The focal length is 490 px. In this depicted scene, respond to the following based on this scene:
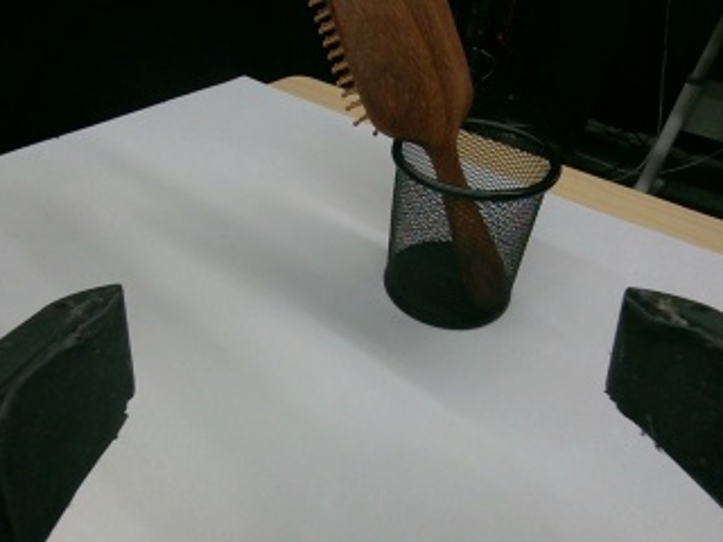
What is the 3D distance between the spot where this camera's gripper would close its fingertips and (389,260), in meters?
0.202

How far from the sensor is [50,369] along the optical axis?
0.196ft

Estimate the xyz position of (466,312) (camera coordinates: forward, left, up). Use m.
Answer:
(0.296, -0.061, -0.025)

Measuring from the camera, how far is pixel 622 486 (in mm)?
233

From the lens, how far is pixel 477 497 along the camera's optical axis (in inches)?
8.83

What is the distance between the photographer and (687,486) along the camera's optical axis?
0.236 metres

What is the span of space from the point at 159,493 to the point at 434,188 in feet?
0.630

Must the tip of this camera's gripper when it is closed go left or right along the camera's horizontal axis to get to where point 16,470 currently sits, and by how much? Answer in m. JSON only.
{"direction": "left", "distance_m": 0.040}

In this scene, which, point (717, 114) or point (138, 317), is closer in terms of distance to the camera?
point (138, 317)

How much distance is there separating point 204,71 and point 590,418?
0.919 m

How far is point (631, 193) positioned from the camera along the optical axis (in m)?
0.475

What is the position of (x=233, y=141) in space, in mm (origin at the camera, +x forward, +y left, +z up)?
(479, 127, 129)

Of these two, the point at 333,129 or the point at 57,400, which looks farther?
the point at 333,129

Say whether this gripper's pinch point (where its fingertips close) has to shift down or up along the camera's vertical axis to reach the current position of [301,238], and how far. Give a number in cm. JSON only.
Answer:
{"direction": "up", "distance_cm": 3.1}

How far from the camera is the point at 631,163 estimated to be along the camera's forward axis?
5.654 ft

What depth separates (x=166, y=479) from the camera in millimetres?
219

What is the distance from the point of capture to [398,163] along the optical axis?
261mm

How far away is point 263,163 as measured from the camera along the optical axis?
1.462 feet

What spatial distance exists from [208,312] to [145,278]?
5.7 cm

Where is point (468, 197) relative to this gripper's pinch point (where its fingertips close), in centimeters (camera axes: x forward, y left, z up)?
(12.8, -5.1, 4.2)

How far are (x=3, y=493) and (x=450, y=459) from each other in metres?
0.214

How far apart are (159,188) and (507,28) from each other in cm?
174.0

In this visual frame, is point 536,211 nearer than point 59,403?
No

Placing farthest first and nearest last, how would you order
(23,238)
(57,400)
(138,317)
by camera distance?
(23,238) → (138,317) → (57,400)

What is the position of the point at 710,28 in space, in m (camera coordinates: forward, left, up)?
(1.427, -0.962, 0.673)

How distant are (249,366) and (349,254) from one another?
0.387 ft

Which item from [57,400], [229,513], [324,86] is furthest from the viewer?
[324,86]
